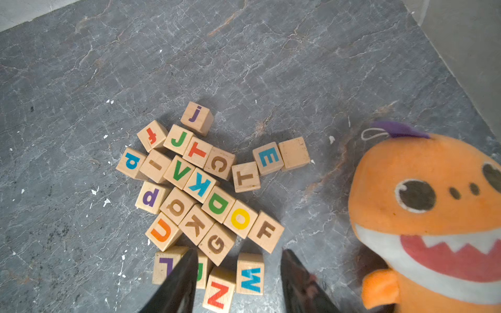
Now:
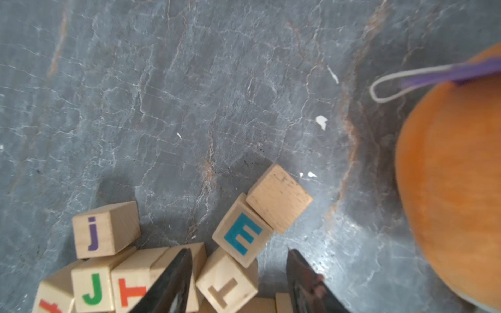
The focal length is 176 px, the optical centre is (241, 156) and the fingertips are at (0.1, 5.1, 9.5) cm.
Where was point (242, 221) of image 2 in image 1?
[271, 151]
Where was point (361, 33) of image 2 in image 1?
[372, 111]
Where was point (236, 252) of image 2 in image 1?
[260, 163]
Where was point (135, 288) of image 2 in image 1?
[200, 150]
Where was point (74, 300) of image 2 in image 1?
[166, 138]
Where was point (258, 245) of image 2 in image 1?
[273, 166]
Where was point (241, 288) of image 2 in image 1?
[253, 180]
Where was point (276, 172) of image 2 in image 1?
[300, 139]
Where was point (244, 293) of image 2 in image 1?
[253, 184]
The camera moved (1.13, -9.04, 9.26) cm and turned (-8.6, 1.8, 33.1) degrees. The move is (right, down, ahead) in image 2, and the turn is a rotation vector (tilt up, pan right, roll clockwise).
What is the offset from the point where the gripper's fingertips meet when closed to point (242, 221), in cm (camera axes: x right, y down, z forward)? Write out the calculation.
Same point in image 1: (271, 151)
Lens distortion: small
With the camera's turn undone = (271, 151) rotated by (8.6, -1.8, -33.1) degrees = (251, 111)
Disparity in y = 111 − 221 = -110 px
Pixels from centre = 111 − 156 = -45 px
Depth = (focal length × move down − pixels from centre × move ahead) / disparity = (176 × (-9.04) − (-45) × 9.26) / (-110) = (-1591.04 − (-416.7)) / (-110) = -1174.34 / (-110) = 10.7 cm
Right of the camera ≈ 0.1 cm
Down from the camera ≈ 3.7 cm
Offset = (right, down, depth) − fingertips = (0.1, 3.7, 10.7) − (0.1, 5.1, 9.5) = (0.0, -1.4, 1.2) cm
If I closed now, would that point be between the fingertips? no
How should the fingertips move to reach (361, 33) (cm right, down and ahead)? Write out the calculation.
Same point in image 1: (372, 111)
Lens distortion: small, but non-square pixels can throw off triangulation
Depth by eye ≈ 13.1 cm
Right of the camera ≈ 9.0 cm
Down from the camera ≈ -8.6 cm
Offset = (right, down, depth) − fingertips = (9.0, -8.6, 13.1) − (0.1, 5.1, 9.5) = (8.9, -13.7, 3.6) cm
If I closed now, would that point be between the fingertips? no
